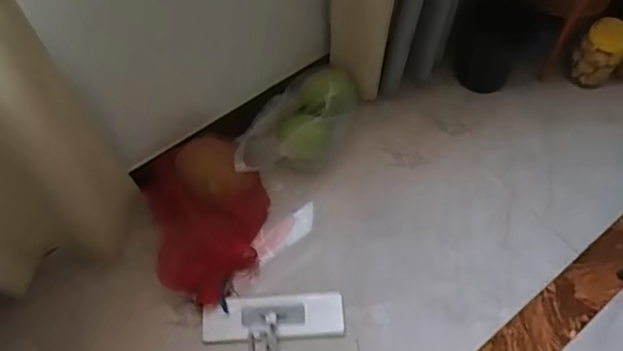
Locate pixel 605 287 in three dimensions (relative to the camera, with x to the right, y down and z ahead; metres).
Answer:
(0.775, 0.295, 1.320)

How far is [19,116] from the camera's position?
1002mm

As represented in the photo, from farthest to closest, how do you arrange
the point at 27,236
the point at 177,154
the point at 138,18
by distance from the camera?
the point at 177,154 > the point at 27,236 > the point at 138,18

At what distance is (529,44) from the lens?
1413mm

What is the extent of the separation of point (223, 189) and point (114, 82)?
39.6 centimetres

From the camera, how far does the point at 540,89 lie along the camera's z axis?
1604 millimetres

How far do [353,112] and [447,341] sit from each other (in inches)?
27.33

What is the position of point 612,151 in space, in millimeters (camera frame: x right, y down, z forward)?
(907, -72, 1509)

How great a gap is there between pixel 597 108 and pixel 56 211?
158.5 cm

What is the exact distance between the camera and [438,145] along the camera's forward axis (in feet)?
4.97

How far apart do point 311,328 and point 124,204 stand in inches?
22.84

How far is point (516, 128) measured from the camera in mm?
1572

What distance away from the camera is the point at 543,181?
58.39 inches

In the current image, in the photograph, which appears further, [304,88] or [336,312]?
[304,88]

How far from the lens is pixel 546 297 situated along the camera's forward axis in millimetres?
1309

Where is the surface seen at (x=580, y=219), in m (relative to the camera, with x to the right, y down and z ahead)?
(0.758, 0.125, 1.412)

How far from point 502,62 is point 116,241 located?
1.18m

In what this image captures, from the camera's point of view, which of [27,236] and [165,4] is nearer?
[165,4]

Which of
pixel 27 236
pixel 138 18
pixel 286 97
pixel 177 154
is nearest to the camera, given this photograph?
pixel 138 18

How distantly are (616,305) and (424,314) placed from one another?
49.4cm

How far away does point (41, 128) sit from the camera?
105.5 cm

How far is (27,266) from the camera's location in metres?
1.24
